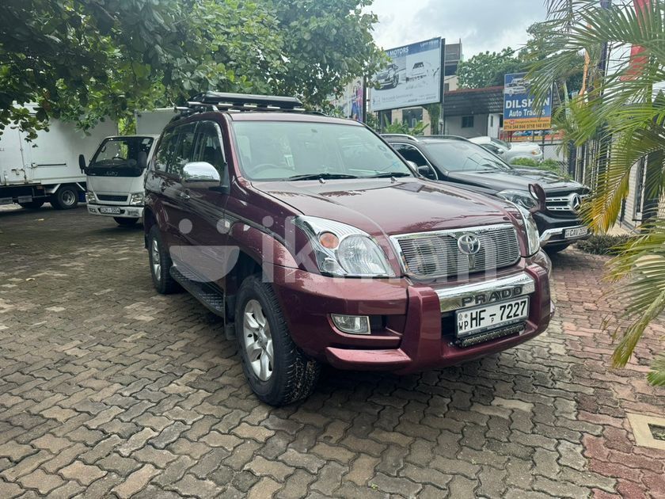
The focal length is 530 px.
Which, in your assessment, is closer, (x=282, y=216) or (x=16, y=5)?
(x=282, y=216)

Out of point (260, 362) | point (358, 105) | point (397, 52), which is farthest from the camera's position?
point (358, 105)

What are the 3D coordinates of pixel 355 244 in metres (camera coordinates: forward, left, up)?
(2.81, -0.12, 0.03)

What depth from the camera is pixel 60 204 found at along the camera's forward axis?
15594 mm

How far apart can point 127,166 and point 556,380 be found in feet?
30.0

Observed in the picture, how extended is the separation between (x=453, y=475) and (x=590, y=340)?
7.75ft

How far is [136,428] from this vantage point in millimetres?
3047

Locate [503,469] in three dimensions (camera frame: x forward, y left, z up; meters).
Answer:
(2.61, -0.85, -1.09)

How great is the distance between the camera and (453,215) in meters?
3.10

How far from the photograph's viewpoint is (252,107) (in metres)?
5.09

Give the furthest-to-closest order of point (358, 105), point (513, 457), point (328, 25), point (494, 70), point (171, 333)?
point (494, 70) > point (358, 105) > point (328, 25) > point (171, 333) > point (513, 457)

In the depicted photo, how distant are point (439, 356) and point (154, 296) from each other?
3.97 meters

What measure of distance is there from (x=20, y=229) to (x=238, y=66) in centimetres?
613

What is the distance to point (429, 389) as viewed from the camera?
137 inches

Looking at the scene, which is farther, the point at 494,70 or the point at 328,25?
the point at 494,70

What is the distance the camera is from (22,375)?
383cm

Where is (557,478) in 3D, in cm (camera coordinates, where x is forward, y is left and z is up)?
(252, -108, -110)

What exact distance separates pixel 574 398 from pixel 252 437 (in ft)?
6.58

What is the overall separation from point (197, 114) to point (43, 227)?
29.4 ft

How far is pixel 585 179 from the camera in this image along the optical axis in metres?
8.44

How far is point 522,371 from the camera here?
376 centimetres

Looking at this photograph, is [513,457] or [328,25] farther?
[328,25]

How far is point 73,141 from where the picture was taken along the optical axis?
50.1 feet
